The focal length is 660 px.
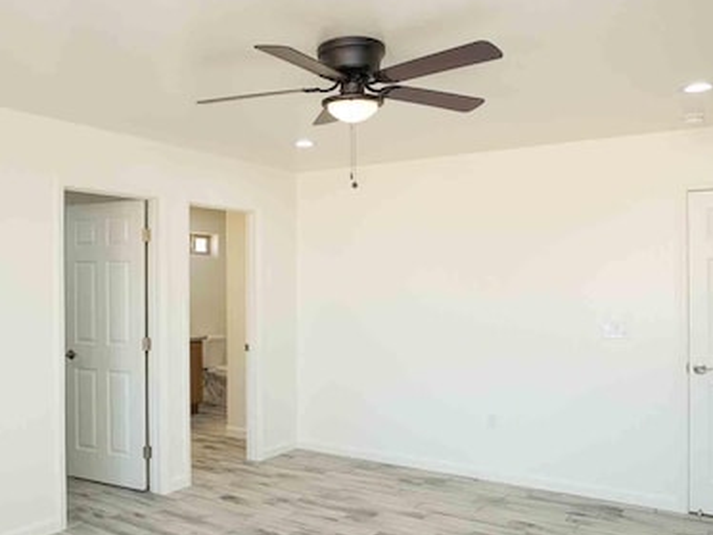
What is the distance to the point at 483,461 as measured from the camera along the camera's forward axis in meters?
5.15

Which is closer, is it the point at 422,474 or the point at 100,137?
the point at 100,137

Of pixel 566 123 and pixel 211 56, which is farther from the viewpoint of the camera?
pixel 566 123

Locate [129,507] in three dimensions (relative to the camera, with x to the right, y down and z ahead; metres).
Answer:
(-1.54, 1.62, 4.33)

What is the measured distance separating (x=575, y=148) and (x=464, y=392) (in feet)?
6.51

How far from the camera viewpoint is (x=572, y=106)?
12.7 feet

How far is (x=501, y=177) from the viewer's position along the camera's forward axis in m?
5.10

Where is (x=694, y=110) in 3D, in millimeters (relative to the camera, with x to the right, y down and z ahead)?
(1926, -896, 3988)

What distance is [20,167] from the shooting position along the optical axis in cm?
371

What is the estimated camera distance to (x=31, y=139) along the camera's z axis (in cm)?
378

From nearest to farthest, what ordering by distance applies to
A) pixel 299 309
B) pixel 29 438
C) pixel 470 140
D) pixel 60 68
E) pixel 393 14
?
pixel 393 14 → pixel 60 68 → pixel 29 438 → pixel 470 140 → pixel 299 309

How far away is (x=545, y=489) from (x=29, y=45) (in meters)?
4.34

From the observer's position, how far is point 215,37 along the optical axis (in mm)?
2640

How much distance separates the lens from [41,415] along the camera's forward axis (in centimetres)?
381

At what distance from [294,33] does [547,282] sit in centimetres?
303

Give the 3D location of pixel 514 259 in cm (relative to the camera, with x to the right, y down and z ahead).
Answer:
(117, -5, 506)

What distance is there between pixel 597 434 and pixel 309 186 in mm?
3103

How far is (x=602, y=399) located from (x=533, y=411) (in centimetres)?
49

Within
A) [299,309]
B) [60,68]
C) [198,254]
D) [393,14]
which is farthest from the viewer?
[198,254]

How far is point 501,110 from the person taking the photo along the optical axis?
3903 mm

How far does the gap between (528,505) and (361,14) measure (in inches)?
137

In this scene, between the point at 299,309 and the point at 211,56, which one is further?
the point at 299,309

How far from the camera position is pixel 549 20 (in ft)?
8.53
